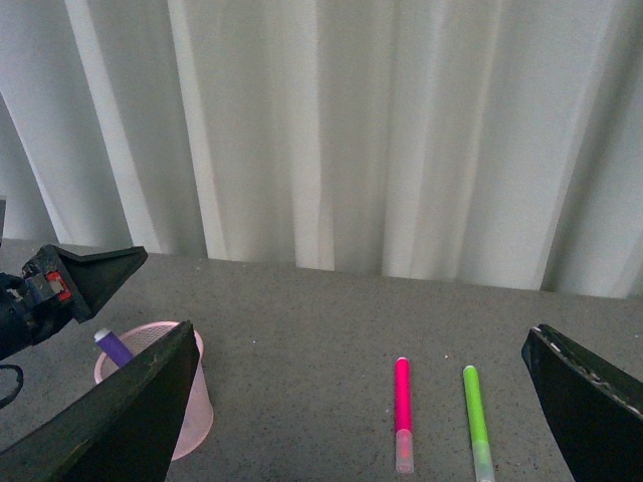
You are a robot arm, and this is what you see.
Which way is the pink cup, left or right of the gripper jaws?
I'm going with left.
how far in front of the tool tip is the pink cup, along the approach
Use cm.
About 17.0 cm along the axis.
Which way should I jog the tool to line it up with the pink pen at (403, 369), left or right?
For the pink pen at (403, 369), it's right.
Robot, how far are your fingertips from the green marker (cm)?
33.6 cm.
